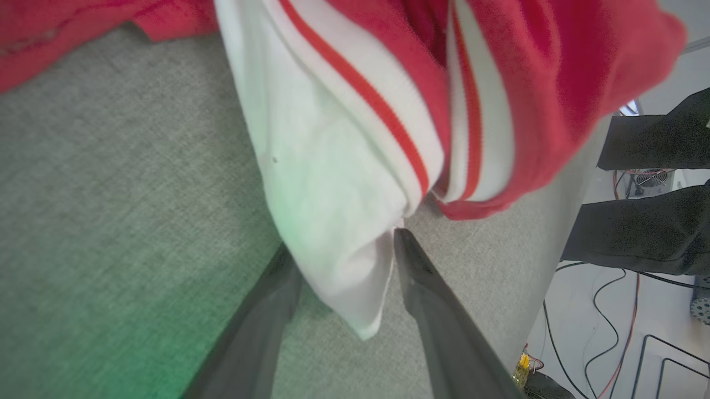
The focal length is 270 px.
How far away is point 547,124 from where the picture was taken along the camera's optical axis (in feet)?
0.224

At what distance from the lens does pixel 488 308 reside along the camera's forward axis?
174 millimetres

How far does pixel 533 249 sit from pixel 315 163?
0.662 ft

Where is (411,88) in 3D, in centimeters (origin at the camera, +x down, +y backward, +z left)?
(-3.1, -6.9, -1.4)

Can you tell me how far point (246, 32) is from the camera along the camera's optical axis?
0.238ft

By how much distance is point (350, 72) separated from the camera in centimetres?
6.7

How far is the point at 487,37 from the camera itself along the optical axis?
2.41 inches

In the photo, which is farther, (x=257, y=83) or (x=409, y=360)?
(x=409, y=360)

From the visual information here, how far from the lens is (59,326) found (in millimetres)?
69

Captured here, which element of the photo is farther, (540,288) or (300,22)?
(540,288)

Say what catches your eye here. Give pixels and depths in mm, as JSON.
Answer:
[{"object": "garment", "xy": [332, 165], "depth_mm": 72}]

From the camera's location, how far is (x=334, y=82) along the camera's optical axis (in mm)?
68

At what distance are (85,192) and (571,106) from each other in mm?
133

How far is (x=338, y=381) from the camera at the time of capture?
0.115 meters

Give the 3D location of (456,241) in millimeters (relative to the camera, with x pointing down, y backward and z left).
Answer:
(18, -160, -60)

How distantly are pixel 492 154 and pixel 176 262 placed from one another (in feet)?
0.328

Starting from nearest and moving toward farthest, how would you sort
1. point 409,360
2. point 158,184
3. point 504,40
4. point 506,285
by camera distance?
point 504,40, point 158,184, point 409,360, point 506,285

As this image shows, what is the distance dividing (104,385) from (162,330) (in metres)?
0.020
